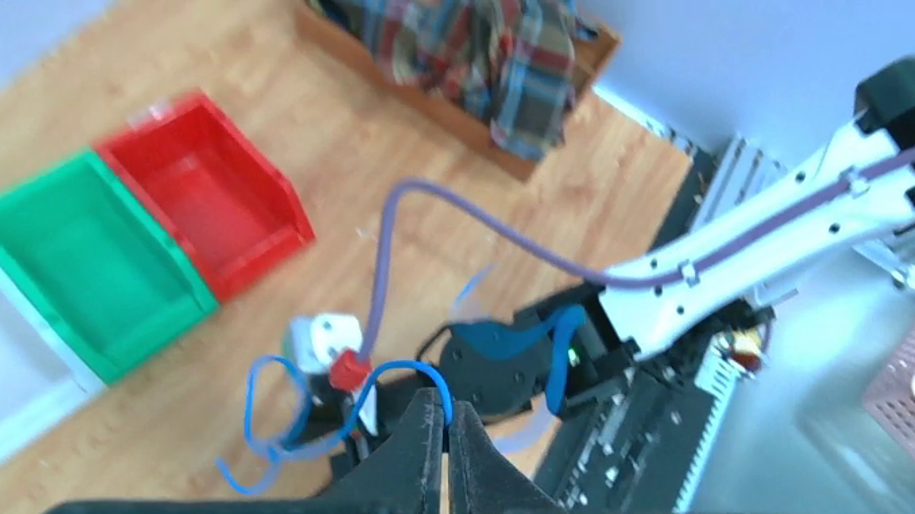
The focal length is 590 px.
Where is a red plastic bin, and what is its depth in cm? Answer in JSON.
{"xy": [212, 189], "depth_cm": 63.2}
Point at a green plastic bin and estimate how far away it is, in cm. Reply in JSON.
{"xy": [101, 270], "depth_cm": 57.9}
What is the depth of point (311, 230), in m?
0.613
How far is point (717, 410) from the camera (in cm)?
68.0
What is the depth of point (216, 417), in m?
0.560
